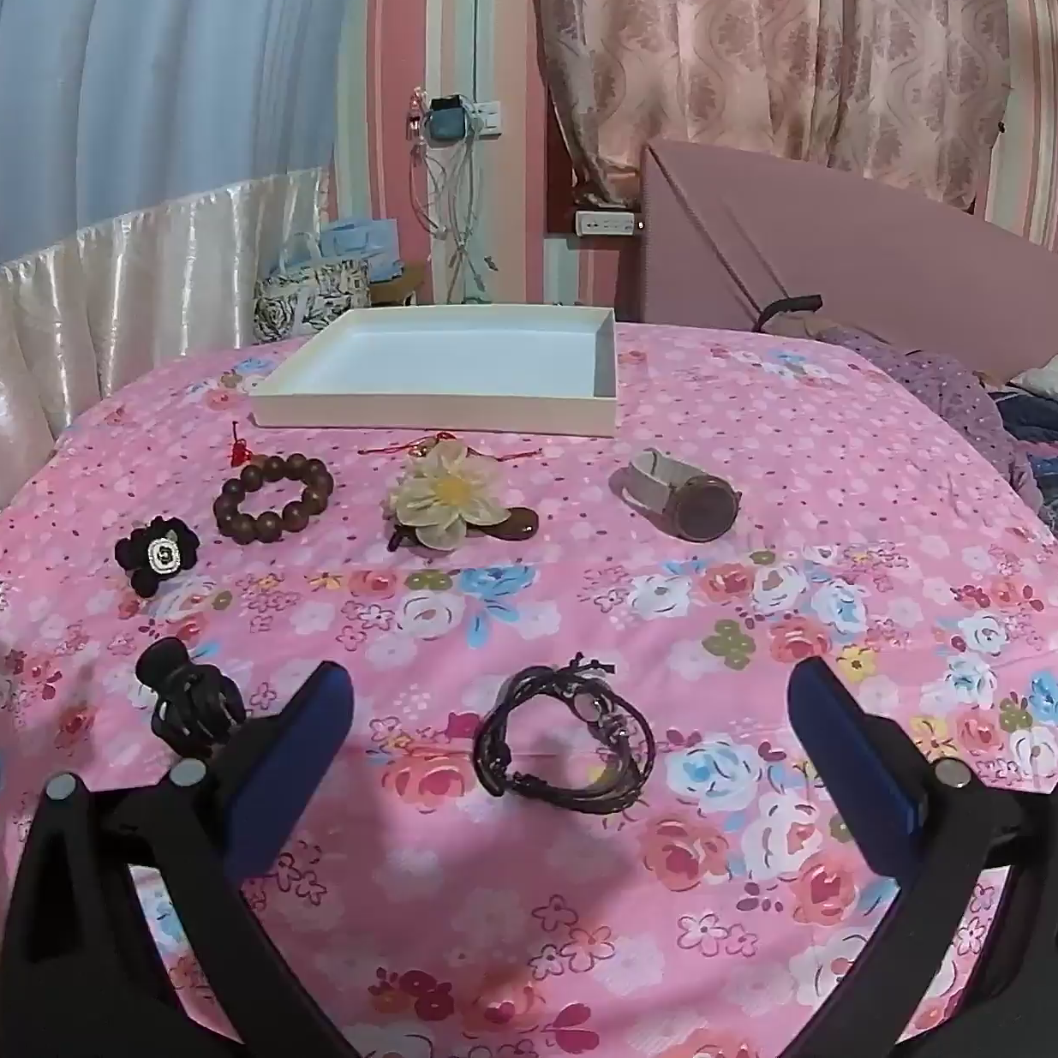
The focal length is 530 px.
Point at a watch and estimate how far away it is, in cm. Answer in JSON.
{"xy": [696, 506], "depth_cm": 31.2}
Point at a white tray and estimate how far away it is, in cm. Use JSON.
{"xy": [459, 367], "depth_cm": 51.6}
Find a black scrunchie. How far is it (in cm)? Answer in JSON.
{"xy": [154, 552], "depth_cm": 25.7}
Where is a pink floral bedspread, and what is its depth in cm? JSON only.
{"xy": [445, 917], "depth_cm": 14.4}
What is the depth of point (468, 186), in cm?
111.0
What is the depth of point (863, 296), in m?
1.188
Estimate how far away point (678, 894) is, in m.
0.154
